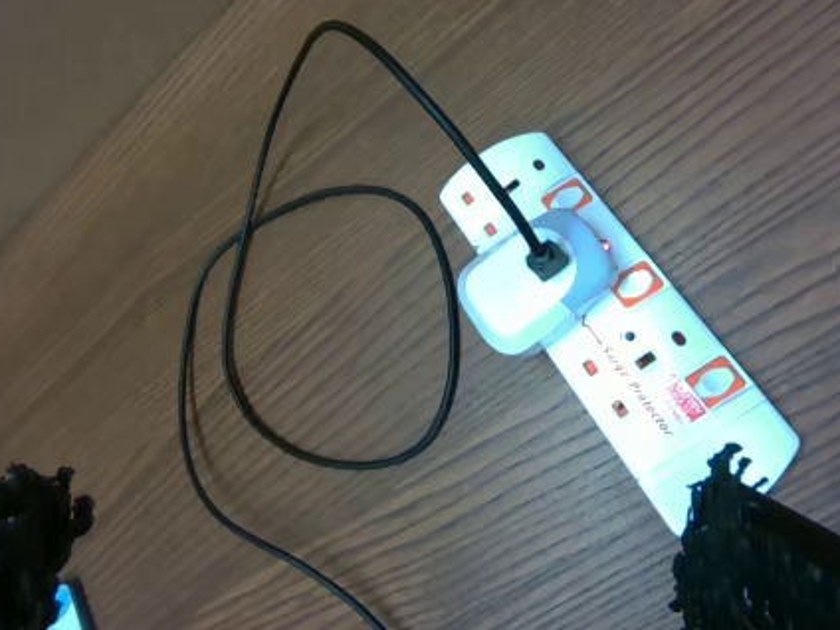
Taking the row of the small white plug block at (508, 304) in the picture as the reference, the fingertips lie below it.
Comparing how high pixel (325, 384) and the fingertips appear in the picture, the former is higher.
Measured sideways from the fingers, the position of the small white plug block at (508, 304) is 56 millimetres to the right.
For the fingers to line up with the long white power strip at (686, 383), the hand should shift 132 millimetres to the right.
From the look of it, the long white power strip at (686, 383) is 279 millimetres from the camera.
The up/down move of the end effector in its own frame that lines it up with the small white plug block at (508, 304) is 64 millimetres down.
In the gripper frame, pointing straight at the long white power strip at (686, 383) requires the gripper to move down.
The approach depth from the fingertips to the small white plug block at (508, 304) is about 188 millimetres.
